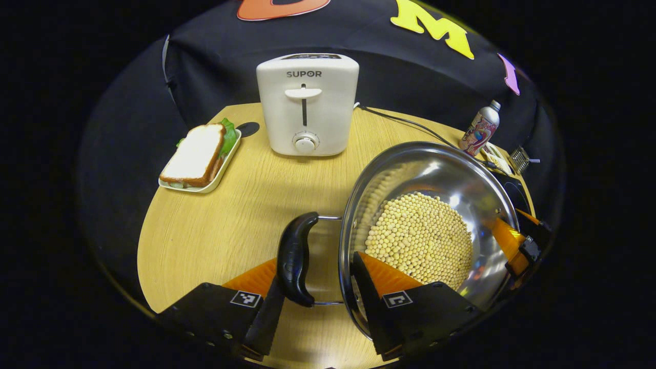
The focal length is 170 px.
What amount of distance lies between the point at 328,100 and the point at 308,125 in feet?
0.140

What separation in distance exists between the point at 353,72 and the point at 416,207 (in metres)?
0.205

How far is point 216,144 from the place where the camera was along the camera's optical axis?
196 mm

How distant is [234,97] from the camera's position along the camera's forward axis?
14.59 inches

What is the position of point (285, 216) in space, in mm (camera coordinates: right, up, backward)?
(-47, -38, -182)

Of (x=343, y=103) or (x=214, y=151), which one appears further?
(x=214, y=151)

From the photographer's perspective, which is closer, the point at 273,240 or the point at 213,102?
the point at 273,240

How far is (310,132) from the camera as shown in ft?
0.623

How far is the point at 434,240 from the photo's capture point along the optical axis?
0.558 ft

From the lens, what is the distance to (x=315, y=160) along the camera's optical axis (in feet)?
0.779

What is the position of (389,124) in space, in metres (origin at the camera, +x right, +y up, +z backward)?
(0.141, 0.160, -0.325)

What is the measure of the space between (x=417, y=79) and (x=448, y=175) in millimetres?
400

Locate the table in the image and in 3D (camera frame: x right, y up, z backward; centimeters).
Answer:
[205,230], at (-15.1, -6.1, -15.7)

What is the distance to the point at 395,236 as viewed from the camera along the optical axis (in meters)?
0.174

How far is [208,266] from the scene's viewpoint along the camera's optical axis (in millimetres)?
131

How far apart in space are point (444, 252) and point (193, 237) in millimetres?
325

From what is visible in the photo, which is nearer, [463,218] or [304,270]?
[304,270]

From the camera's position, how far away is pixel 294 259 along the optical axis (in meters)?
0.103
